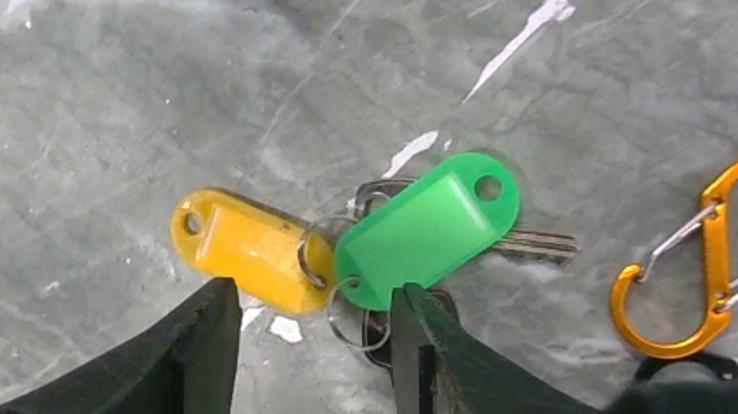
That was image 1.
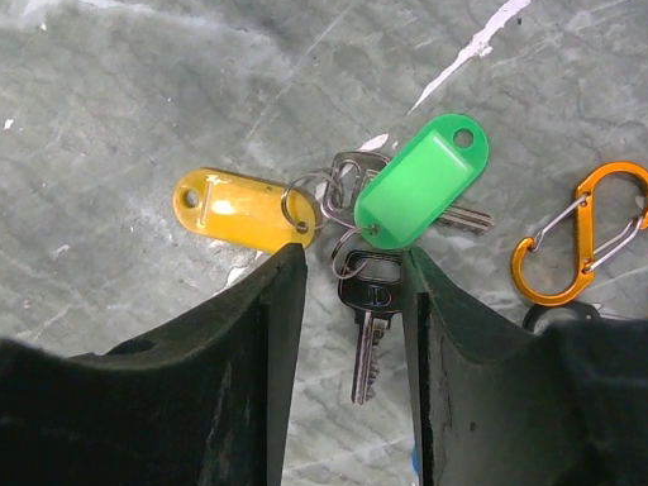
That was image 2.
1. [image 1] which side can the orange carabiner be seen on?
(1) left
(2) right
(2)
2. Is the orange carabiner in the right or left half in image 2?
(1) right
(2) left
(1)
